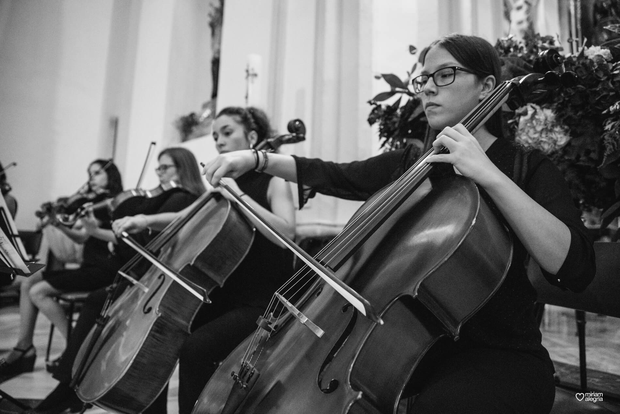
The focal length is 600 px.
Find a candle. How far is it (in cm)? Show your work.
Pixel: (253, 80)
Opposite edges: (252, 105), (254, 53)
Size in the image = sqrt((254 - 252)^2 + (105 - 53)^2) = 52 px
Actual size: about 30.9 cm
Depth = focal length * actual size / size in the image = 600 * 30.9 / 52 = 356.5 cm
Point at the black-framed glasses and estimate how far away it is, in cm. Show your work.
Pixel: (437, 77)
Opposite edges: (411, 84), (468, 69)
Size in the image = sqrt((468 - 411)^2 + (84 - 69)^2) = 59 px
Actual size: about 13.4 cm
Depth = focal length * actual size / size in the image = 600 * 13.4 / 59 = 136.3 cm
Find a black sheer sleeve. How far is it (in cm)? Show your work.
Pixel: (570, 215)
Opposite edges: (536, 151), (583, 289)
Size in the image = sqrt((583 - 536)^2 + (289 - 151)^2) = 146 px
Actual size: about 29.2 cm
Depth = focal length * actual size / size in the image = 600 * 29.2 / 146 = 120.0 cm
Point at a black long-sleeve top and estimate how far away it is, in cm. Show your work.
Pixel: (514, 288)
Opposite edges: (296, 159), (579, 290)
Size in the image = sqrt((579 - 296)^2 + (290 - 159)^2) = 312 px
Actual size: about 65.2 cm
Depth = focal length * actual size / size in the image = 600 * 65.2 / 312 = 125.4 cm
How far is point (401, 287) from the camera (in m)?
1.12
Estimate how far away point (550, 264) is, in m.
1.16
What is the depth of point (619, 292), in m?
1.40
